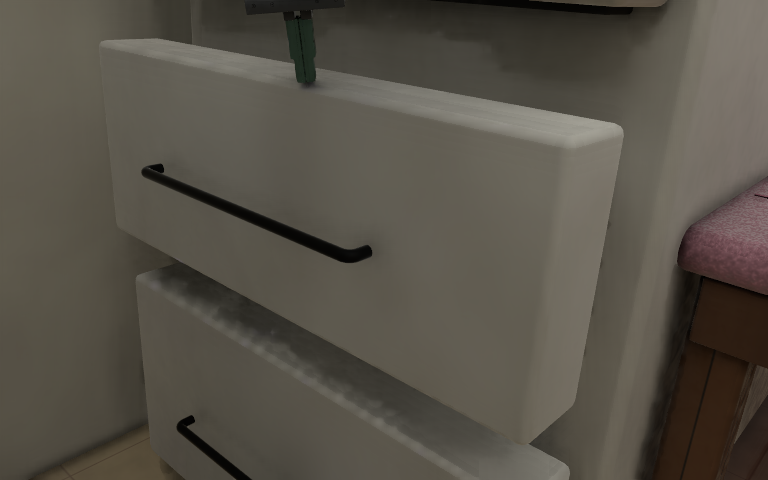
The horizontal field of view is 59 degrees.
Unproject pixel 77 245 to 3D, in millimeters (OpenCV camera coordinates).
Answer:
(-627, 11, 1382)

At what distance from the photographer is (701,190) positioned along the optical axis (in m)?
0.829

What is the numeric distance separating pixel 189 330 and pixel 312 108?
0.575 meters

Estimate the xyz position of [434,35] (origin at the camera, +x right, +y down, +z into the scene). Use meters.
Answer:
(0.068, -0.275, 0.907)

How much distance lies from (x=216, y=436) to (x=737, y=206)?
3.094 feet

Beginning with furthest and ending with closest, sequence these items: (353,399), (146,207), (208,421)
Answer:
(208,421) → (146,207) → (353,399)

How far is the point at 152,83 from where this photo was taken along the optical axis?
1.045 metres

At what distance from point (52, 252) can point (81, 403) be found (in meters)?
0.367

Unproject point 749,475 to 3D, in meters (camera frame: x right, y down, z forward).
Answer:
(0.855, 0.551, 1.581)

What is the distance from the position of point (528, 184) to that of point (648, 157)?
0.200m

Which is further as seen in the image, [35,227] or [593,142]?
[35,227]

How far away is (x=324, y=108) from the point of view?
0.800 metres

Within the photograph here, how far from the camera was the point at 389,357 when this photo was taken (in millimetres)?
829

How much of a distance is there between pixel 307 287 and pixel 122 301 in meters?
0.764

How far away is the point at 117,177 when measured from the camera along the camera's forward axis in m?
1.200

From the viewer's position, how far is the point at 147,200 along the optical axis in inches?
45.13

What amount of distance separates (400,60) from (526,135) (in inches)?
14.93

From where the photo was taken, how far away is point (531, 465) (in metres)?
0.853

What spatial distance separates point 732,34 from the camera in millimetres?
747

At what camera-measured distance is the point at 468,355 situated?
74.0 cm

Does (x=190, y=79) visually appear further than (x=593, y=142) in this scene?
Yes

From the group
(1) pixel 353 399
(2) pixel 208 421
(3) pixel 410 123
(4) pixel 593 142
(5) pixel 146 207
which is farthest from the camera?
(2) pixel 208 421
